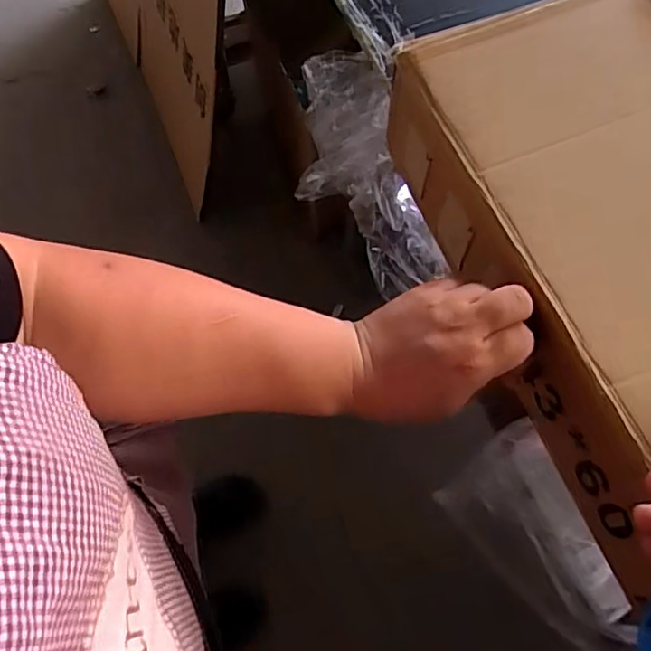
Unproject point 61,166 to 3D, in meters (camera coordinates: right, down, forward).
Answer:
(-0.875, -0.528, 1.871)

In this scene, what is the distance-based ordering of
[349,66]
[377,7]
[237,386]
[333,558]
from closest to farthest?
[237,386]
[377,7]
[349,66]
[333,558]

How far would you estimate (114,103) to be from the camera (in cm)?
168.1

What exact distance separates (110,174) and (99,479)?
185.4 centimetres

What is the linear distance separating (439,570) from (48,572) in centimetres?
94.1

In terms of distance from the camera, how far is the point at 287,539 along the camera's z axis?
1171 mm

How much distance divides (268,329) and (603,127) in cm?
28.1

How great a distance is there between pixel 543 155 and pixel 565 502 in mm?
593

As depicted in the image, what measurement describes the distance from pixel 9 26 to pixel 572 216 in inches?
78.79

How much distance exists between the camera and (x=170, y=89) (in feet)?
5.609

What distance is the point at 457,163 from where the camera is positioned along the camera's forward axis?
0.420 metres

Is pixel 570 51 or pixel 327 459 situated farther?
pixel 327 459

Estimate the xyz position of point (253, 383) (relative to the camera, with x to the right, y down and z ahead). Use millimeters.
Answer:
(-45, 35, 368)

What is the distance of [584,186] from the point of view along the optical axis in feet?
1.314

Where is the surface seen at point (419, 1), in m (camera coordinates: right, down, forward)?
(0.112, -0.383, 0.656)

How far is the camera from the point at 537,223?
0.389 metres

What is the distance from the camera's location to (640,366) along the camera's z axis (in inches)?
14.02

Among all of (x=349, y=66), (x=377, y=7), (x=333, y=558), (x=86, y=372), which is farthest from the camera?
(x=333, y=558)

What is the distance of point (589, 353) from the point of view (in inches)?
14.18

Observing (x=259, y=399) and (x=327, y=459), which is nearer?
(x=259, y=399)

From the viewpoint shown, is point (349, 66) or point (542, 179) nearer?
point (542, 179)

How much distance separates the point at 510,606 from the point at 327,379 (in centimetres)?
76.6

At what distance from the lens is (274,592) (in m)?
1.137
